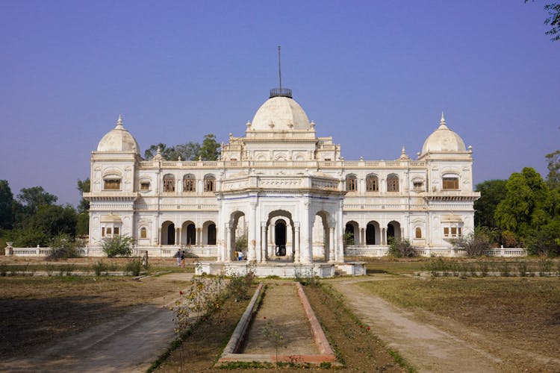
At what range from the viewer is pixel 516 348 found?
392 inches

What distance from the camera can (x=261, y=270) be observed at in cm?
2431

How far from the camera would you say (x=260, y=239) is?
2538cm

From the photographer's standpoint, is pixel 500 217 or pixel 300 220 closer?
pixel 300 220

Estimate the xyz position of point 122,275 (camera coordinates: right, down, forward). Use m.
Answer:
(-8.48, 4.79, 27.28)

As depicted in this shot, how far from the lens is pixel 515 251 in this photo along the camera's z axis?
45.4 m

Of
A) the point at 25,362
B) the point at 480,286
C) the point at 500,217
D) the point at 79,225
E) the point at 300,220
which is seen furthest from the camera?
the point at 79,225

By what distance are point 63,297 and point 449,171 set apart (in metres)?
46.5

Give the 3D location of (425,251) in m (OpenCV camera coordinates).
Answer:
(14.00, 6.30, 49.00)

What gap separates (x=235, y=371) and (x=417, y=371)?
2959 millimetres

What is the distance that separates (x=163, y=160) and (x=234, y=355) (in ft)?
169

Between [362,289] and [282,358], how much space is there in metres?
12.6

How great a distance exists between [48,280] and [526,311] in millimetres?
20645

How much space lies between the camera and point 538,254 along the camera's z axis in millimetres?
43500

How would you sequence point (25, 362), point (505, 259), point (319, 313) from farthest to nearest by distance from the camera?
point (505, 259) → point (319, 313) → point (25, 362)

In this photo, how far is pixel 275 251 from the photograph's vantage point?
46812mm

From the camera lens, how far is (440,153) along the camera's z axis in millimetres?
55938

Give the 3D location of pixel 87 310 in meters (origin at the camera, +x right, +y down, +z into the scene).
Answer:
(-5.56, 3.59, 14.69)

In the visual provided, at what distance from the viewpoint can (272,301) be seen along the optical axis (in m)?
16.7

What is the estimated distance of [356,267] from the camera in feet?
88.6

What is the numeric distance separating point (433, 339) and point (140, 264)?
21.5 metres

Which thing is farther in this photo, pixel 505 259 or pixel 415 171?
pixel 415 171

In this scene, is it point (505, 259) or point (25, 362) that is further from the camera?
point (505, 259)
